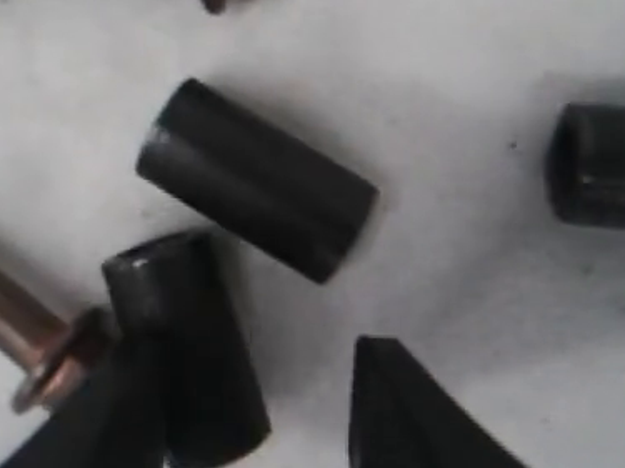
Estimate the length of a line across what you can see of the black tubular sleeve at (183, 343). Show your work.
Real span ~ 3.5 cm
Opposite edges: (151, 240), (222, 465)
Span in pixels = sqrt((222 - 151)**2 + (465 - 240)**2) = 236 px
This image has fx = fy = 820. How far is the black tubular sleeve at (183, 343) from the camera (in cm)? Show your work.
Distance from the camera = focal length * real span / span in pixels = 820 * 3.5 / 236 = 12.2 cm
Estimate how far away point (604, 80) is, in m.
0.13
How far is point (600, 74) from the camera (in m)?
0.13
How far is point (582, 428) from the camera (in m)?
0.14
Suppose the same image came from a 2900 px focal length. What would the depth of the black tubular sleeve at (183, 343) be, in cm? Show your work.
Distance from the camera = focal length * real span / span in pixels = 2900 * 3.5 / 236 = 43.0 cm
